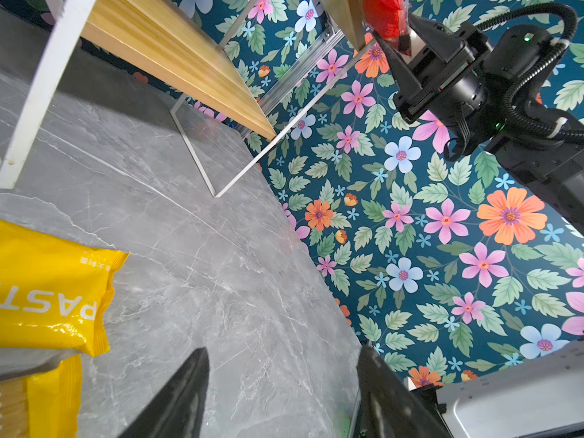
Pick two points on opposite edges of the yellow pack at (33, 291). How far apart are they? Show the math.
True size: about 8.0 cm
Edges: (30, 347), (38, 232)
Size in pixels = sqrt((38 - 30)^2 + (347 - 232)^2) = 115 px
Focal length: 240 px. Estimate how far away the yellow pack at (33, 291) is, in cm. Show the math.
Depth = focal length * true size / size in pixels = 240 * 8.0 / 115 = 16.7 cm
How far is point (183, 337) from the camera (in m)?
0.269
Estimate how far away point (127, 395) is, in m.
0.204
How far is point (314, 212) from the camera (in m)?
0.755
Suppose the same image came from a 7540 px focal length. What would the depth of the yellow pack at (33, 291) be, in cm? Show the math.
Depth = focal length * true size / size in pixels = 7540 * 8.0 / 115 = 524.5 cm
